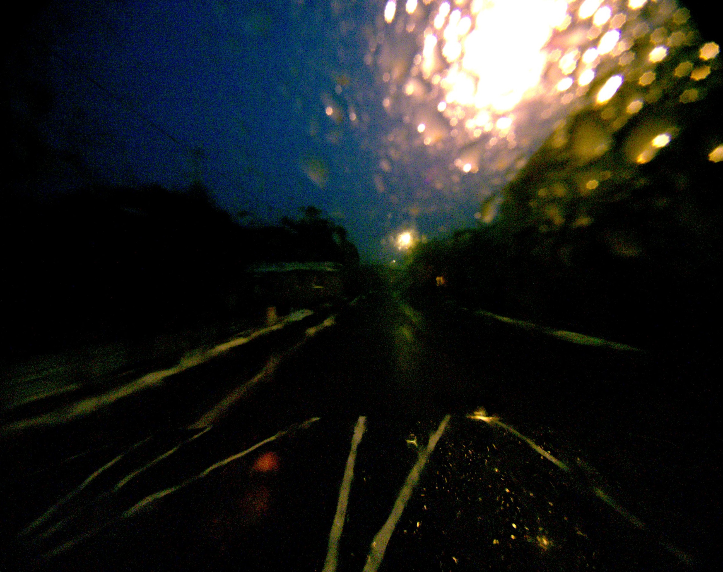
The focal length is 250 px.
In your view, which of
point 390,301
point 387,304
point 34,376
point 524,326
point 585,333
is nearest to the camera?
point 34,376

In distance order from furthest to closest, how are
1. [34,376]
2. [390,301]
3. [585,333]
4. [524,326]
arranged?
[390,301], [524,326], [585,333], [34,376]

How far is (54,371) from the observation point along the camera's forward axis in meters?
4.28

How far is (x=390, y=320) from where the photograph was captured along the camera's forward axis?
11.4 m

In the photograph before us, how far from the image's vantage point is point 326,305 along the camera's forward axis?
1971cm

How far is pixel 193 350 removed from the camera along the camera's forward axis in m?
5.64

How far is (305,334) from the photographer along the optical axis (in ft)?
27.6

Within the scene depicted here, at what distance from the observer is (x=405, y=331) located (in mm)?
8814

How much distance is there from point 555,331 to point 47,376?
11.6 m

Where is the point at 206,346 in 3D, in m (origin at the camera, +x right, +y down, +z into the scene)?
(-3.64, 1.34, 5.91)

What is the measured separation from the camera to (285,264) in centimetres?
2099

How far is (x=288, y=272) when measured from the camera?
20.2 meters

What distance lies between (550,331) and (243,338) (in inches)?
363

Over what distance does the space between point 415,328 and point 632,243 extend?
24.0 feet

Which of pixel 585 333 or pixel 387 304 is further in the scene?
pixel 387 304

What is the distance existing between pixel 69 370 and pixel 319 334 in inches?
223

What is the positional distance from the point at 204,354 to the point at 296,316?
9107 millimetres

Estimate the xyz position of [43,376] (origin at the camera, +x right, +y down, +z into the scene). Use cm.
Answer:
(-508, 138, 404)

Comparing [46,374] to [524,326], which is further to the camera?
[524,326]

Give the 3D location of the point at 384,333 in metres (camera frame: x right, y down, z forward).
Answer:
(0.73, 1.49, 8.54)

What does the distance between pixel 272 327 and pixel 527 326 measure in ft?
29.4

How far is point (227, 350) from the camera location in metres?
6.22
